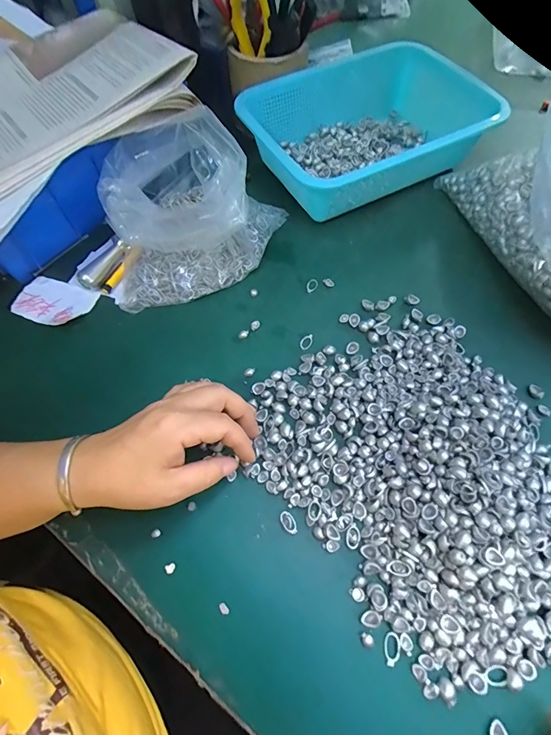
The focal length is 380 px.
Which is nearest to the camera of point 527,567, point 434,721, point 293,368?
point 434,721

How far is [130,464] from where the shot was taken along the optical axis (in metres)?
0.243

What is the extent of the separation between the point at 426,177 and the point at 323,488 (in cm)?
38.5

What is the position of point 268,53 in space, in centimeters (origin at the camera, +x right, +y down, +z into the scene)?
(-0.7, -35.0, 42.3)

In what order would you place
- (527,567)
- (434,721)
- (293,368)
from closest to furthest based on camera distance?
(434,721) < (527,567) < (293,368)

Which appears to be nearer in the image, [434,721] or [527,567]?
[434,721]

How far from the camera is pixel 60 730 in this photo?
7.58 inches

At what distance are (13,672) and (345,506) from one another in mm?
217

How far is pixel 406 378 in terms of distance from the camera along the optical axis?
0.337 meters

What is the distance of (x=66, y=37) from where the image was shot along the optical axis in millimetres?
425

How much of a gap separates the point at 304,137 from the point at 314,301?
0.244 meters

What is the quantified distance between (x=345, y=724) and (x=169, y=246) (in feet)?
1.295

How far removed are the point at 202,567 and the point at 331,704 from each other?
116 millimetres

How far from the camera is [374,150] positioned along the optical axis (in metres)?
0.476

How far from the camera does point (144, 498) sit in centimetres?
25.4

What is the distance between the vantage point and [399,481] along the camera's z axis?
0.290 m

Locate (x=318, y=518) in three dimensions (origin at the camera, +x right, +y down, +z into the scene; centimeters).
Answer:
(3.2, 11.3, 28.4)

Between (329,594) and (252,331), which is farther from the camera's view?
(252,331)

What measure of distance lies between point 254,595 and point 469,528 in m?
0.158

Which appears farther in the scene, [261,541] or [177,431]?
[261,541]

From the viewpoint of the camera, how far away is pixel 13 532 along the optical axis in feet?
0.900

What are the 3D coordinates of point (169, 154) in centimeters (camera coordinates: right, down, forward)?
(-10.9, -21.9, 39.2)

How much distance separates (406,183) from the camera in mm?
446
